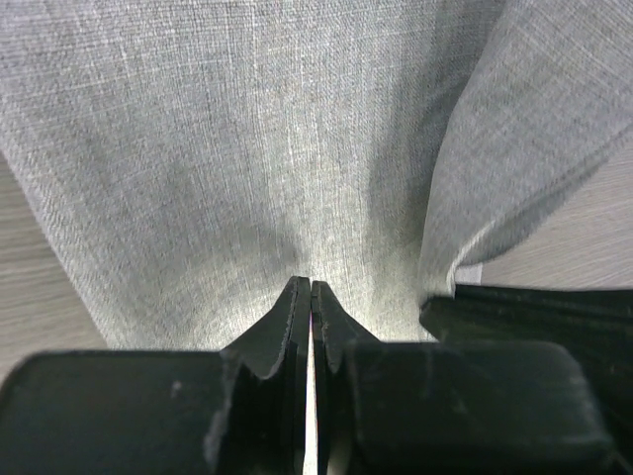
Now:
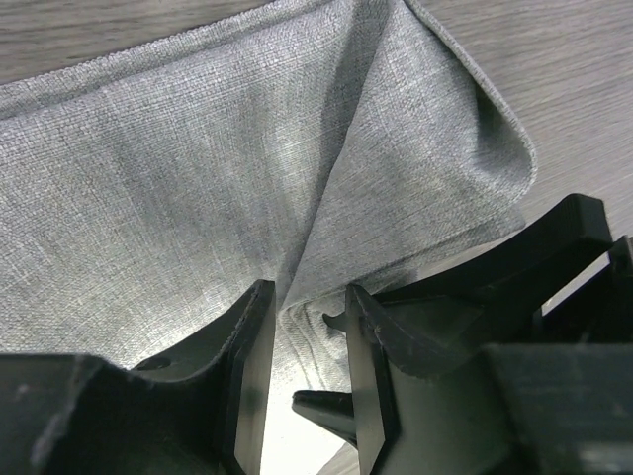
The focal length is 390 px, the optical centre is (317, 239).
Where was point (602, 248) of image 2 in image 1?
moved
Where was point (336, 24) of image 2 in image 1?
out of view
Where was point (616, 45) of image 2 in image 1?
out of view
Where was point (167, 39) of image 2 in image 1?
out of view
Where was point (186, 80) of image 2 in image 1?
out of view
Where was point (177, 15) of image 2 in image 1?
out of view
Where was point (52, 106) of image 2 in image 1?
out of view
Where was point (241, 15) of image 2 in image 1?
out of view
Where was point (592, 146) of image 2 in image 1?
out of view
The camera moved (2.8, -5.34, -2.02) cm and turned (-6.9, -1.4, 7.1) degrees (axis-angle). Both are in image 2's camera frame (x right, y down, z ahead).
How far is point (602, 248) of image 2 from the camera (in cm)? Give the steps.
Match in image 1: it moved, so can't triangulate
Depth by eye ≈ 11.6 cm
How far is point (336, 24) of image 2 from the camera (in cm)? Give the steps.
Match in image 1: out of view, so can't triangulate
Depth by eye ≈ 13.4 cm
